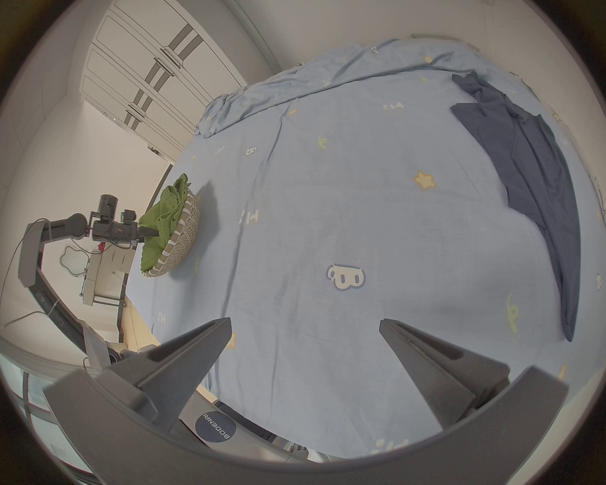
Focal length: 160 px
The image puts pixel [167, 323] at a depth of 13.8 inches.
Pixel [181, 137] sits 51.0 inches from the camera.
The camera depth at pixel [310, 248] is 10.0 inches.
